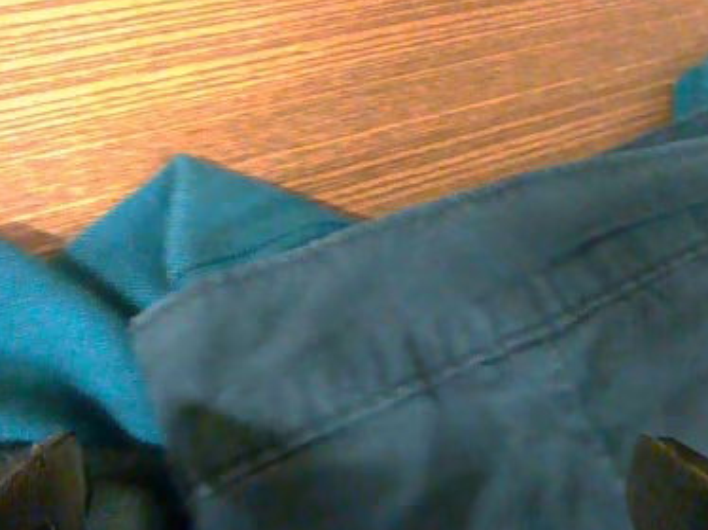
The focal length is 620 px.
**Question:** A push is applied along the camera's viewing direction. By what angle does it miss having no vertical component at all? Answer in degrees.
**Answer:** 65

